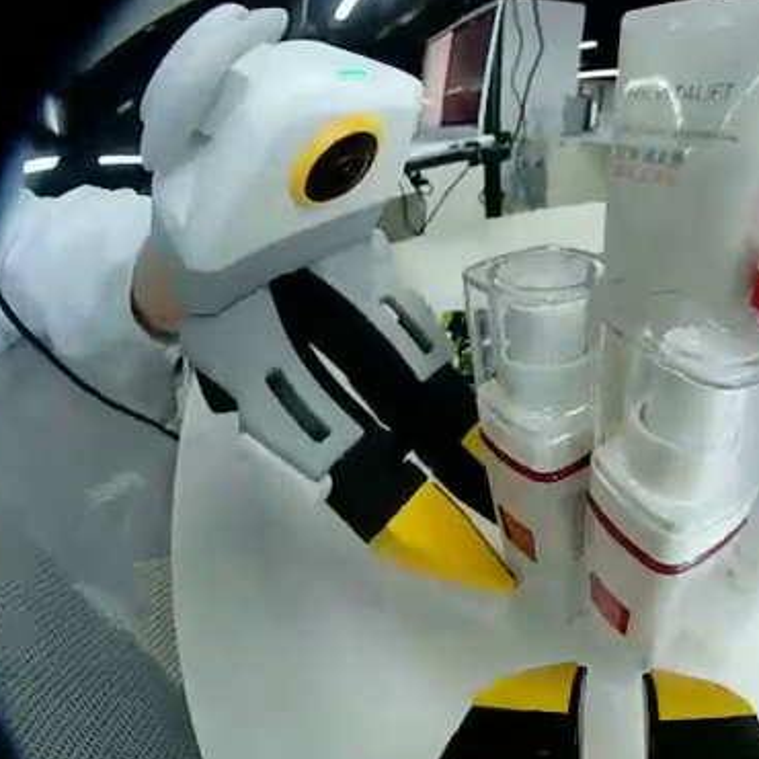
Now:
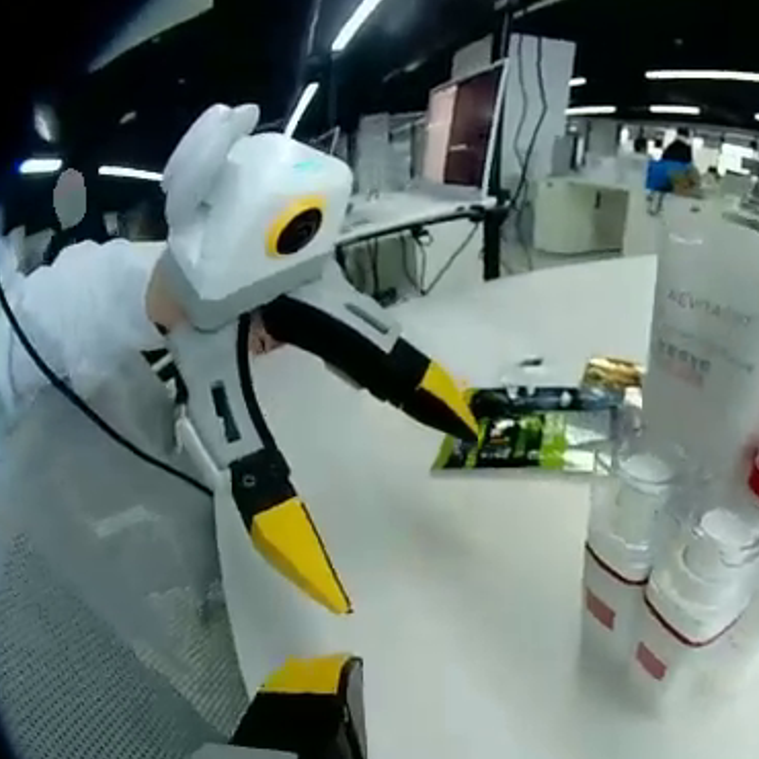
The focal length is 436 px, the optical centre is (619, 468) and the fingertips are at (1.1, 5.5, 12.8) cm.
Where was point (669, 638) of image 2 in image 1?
[630, 561]
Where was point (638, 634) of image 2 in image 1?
[586, 561]
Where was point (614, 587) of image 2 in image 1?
[527, 492]
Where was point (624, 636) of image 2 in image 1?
[558, 573]
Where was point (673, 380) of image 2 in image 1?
[638, 189]
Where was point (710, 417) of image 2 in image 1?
[691, 231]
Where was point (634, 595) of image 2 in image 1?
[567, 497]
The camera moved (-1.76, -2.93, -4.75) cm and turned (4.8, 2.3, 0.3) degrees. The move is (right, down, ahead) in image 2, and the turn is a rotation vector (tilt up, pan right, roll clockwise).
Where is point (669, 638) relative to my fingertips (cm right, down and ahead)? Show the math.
Match in image 1: (630, 561)
Lens distortion: small
Without the rotation = (630, 561) rotated by (-4.8, -2.3, -0.3) degrees = (613, 600)
Shift in x = 613 − 669 = -56 px
Pixels from centre = 613 − 619 = -6 px
Depth = (focal length × move right − pixels from centre × move ahead) ÷ shift = (436 × (-1.76) − (-6) × (-4.75)) ÷ (-56) = (-767.36 − 28.5) ÷ (-56) = -795.86 ÷ (-56) = 14.2 cm
Right of the camera ≈ 1.8 cm
Down from the camera ≈ 5.9 cm
Offset = (right, down, depth) − fingertips = (1.8, 5.9, 14.2) − (1.1, 5.5, 12.8) = (0.7, 0.4, 1.4) cm
Would the fingertips close on that exact spot? maybe
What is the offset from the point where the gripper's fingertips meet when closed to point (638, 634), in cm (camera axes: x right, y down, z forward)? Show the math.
Match in image 1: (586, 561)
Lens distortion: small
Without the rotation = (586, 561) rotated by (-4.8, -2.3, -0.3) degrees = (568, 601)
Shift in x = 568 − 638 = -70 px
Pixels from centre = 568 − 619 = -51 px
Depth = (focal length × move right − pixels from centre × move ahead) ÷ shift = (436 × (-1.76) − (-51) × (-4.75)) ÷ (-70) = (-767.36 − 242.25) ÷ (-70) = -1009.61 ÷ (-70) = 14.4 cm
Right of the camera ≈ 0.7 cm
Down from the camera ≈ 5.8 cm
Offset = (right, down, depth) − fingertips = (0.7, 5.8, 14.4) − (1.1, 5.5, 12.8) = (-0.4, 0.3, 1.6) cm
Would the fingertips close on that exact spot? no
